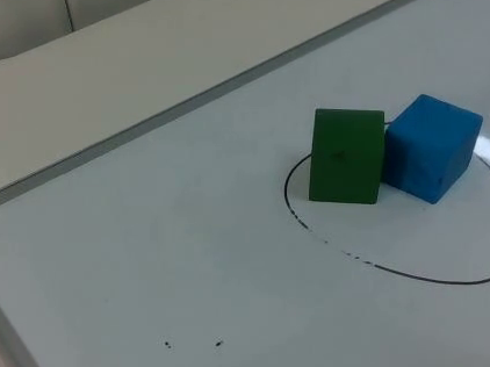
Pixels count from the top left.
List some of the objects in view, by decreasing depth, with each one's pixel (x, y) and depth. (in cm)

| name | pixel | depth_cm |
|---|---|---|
| green cube | [347, 145] | 50.0 |
| blue cube | [430, 145] | 49.7 |

